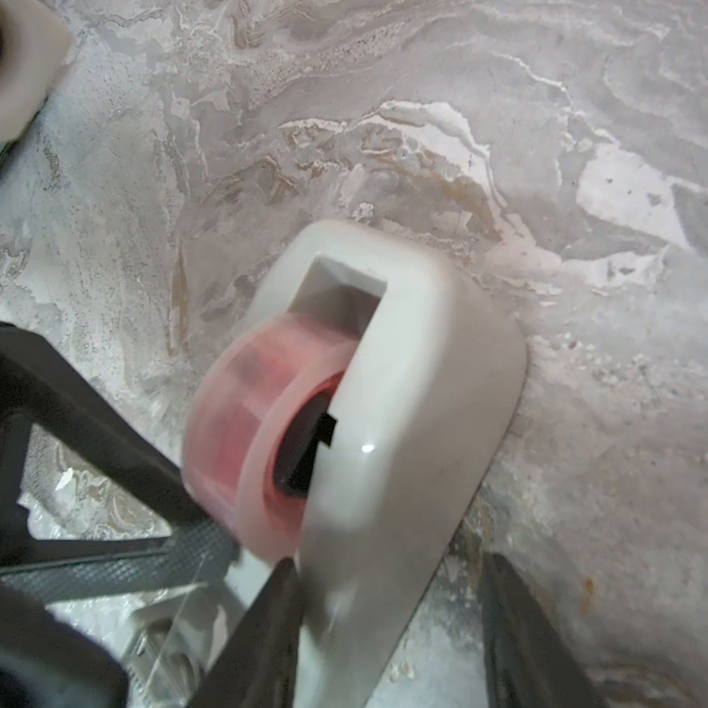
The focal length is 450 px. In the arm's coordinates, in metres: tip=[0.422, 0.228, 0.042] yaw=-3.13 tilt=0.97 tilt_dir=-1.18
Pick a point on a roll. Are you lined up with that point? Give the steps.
Roll: at (257, 417)
Where the gripper would land if lowered straight down: (411, 581)
Offset right in the picture: about -0.013 m
Offset up in the picture: about 0.028 m
Picture right, in the arm's axes = (cos(yaw), sin(yaw)) = (cos(-3.13), sin(-3.13)) = (-1.000, -0.012)
Picture up, in the arm's axes = (-sin(yaw), cos(yaw)) = (0.012, -1.000)
Move = offset right * picture right + offset up * picture up = -0.013 * (-1.000, -0.012) + 0.028 * (0.012, -1.000) = (0.013, -0.028) m
New position = tip + move = (0.422, 0.228) + (0.013, -0.028) = (0.435, 0.200) m
Distance to move = sqrt(0.013^2 + (-0.028)^2) = 0.031 m
Lined up (within 0.02 m)? 0.031 >= 0.02, so no
